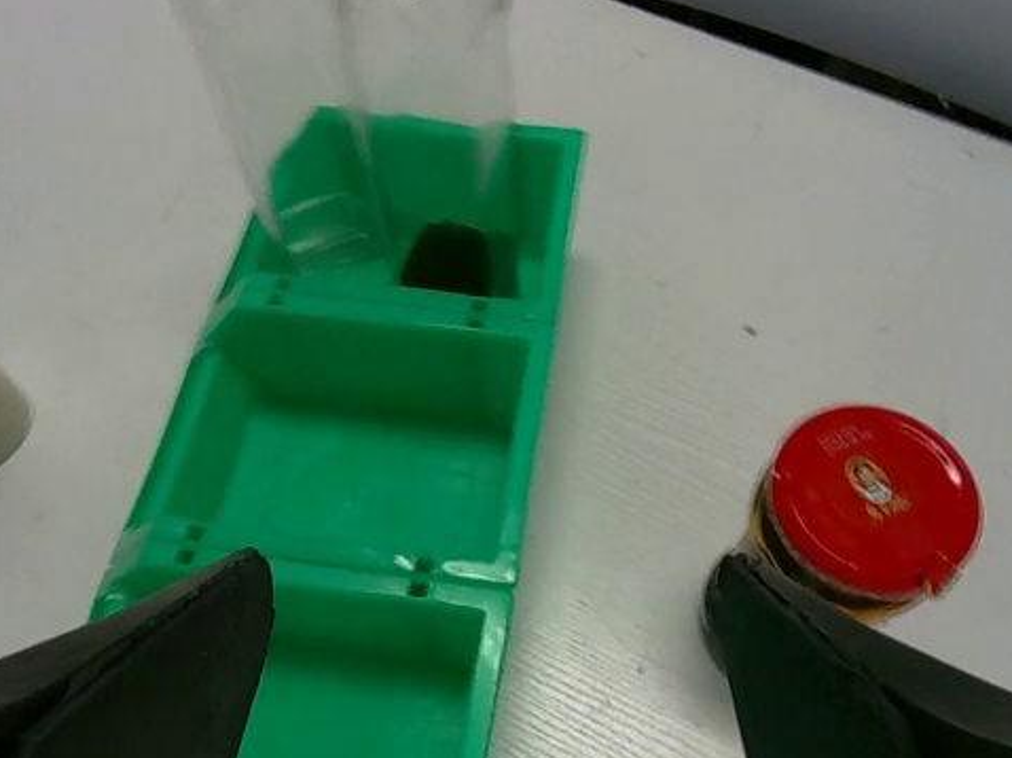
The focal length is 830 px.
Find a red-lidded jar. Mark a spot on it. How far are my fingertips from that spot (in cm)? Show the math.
Where the fingertips would meet: at (494, 570), depth ~ 14.9 cm
Red-lidded jar: at (864, 509), depth ~ 25.6 cm
Forward = object depth - fingertip depth = 25.6 - 14.9 = 10.7 cm
Right of the fingertips ~ 11.0 cm
Down from the fingertips ~ -0.7 cm
Total distance = sqrt(forward**2 + right**2 + down**2) = sqrt(10.7**2 + 11.0**2 + (-0.7)**2) = 15.4 cm
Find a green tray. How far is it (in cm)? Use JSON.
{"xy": [352, 432], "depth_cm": 42.2}
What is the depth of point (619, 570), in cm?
39.1
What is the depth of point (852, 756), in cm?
8.9
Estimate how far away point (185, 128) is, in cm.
52.5
